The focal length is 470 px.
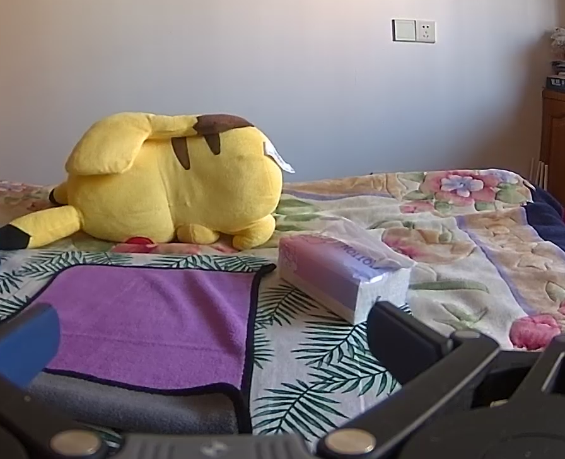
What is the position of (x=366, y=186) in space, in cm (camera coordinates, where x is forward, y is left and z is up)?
(104.8, -19.1, 9.4)

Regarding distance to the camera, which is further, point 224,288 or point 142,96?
point 142,96

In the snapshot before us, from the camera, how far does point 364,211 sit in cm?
93.7

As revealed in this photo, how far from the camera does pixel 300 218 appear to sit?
90.2cm

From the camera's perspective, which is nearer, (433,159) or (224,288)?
(224,288)

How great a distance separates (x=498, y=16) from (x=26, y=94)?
2.015 metres

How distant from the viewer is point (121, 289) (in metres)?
0.572

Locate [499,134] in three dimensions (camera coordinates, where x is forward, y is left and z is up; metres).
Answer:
(1.757, -0.906, 0.371)

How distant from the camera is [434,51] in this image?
165.9 centimetres

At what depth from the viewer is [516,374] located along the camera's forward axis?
0.271ft

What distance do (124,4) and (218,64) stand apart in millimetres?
460

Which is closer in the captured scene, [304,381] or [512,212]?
[304,381]

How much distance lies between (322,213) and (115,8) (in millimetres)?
1312

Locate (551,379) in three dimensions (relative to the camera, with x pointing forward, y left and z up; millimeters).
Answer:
(74, -51, -28)

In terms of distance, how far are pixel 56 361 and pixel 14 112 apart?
1.770 metres

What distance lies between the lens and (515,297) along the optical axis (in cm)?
60.2

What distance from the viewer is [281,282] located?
24.32 inches

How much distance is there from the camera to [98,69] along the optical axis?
5.586 ft

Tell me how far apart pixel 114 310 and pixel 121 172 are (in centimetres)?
30.4

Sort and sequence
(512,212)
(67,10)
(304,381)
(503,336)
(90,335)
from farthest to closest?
(67,10), (512,212), (503,336), (90,335), (304,381)

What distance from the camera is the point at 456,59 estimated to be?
1.666m

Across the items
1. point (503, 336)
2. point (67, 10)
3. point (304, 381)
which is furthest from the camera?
point (67, 10)
